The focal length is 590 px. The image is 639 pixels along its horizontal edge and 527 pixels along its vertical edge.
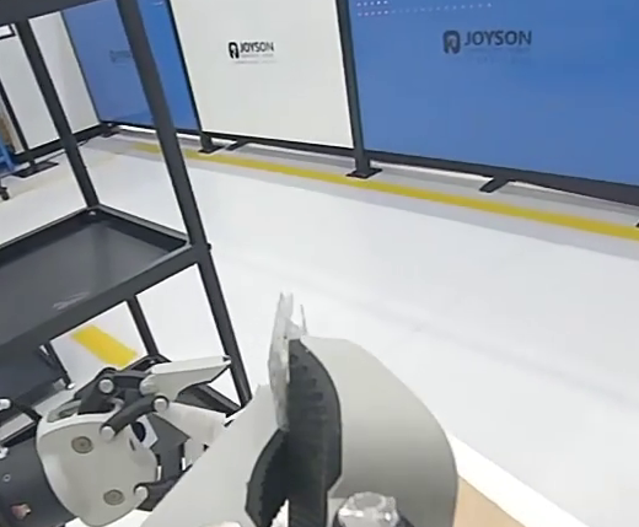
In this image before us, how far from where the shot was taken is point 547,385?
1517mm

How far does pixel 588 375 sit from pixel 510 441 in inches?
13.05

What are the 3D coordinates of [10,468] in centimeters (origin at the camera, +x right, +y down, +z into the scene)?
(-17.7, 11.8, 32.4)

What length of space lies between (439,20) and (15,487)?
231.9 cm

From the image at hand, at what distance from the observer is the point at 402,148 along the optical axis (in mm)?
2694

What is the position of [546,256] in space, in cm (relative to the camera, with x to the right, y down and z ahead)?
(77.9, -0.7, 208.7)

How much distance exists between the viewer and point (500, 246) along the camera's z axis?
219.7cm

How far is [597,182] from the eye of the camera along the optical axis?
7.289 ft

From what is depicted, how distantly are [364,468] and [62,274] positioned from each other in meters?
0.823

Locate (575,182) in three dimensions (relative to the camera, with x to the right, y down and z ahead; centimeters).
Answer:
(95.0, -28.3, 227.5)

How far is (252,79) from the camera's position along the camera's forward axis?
304.8 centimetres

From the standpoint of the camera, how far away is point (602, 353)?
1.591m

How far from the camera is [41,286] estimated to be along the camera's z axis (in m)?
0.810

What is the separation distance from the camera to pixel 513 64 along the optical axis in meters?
2.236

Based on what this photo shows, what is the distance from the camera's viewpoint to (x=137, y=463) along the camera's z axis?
0.335 metres
